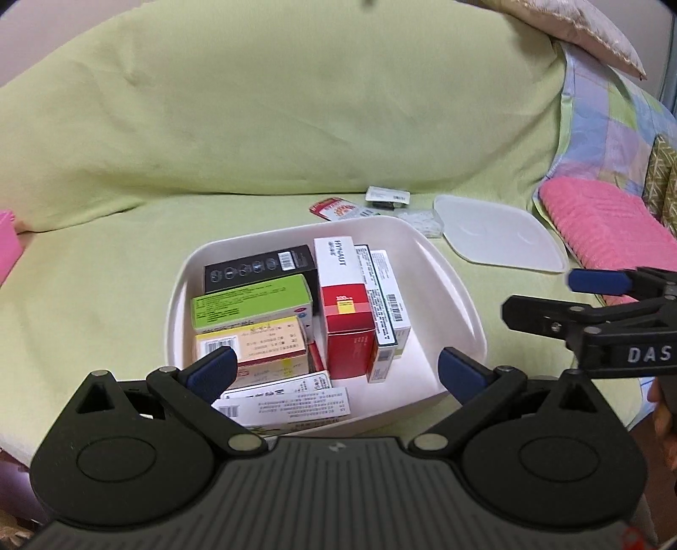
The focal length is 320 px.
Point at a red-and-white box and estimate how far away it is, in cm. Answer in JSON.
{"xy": [346, 310], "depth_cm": 29.1}
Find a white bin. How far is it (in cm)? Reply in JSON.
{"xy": [443, 316], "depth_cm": 32.6}
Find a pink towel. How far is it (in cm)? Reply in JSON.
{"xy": [607, 226], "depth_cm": 48.5}
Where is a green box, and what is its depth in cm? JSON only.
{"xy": [278, 298], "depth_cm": 30.4}
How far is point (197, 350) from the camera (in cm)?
26.6
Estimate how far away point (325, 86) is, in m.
0.480
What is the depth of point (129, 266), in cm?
48.5
